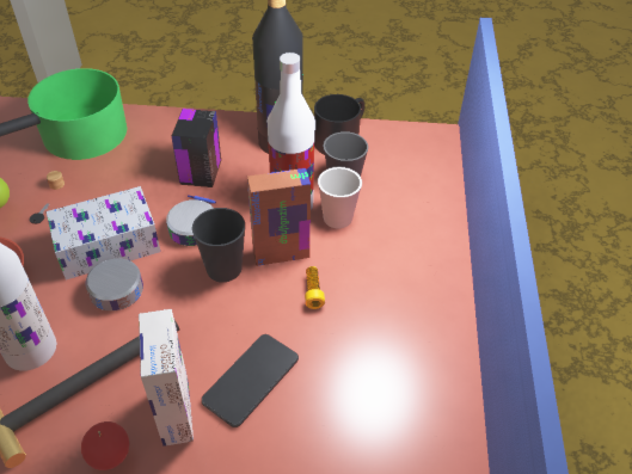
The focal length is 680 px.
> Tell me the distance from the viewpoint to the bottle near x=290, y=124. Report lengths in metres.
Roughly 1.057 m from the viewpoint.
> Which has more distance from the camera: the mug near x=338, y=112 or the hammer near x=44, y=402?
It's the mug.
> Kindly provide the distance between the bottle near x=290, y=124 and the hammer near x=44, y=402. Report lengths in metres.
Close to 0.537 m.
> Could you tell me how far apart the mug near x=338, y=112 and the point at x=147, y=232 really are (metres)?
That's roughly 0.464 m.
> Checking: how far is the point at x=90, y=146 from my camera right now (metres)?
Approximately 1.284 m.
> How far does the camera sit from the point at x=243, y=172 (metres)?
1.282 m from the camera.
> Does the point at x=173, y=343 or the point at x=146, y=256 sit farther from the camera?
The point at x=146, y=256 sits farther back.
> which is deeper the point at x=418, y=468 or the point at x=147, y=232
The point at x=147, y=232 lies farther out.
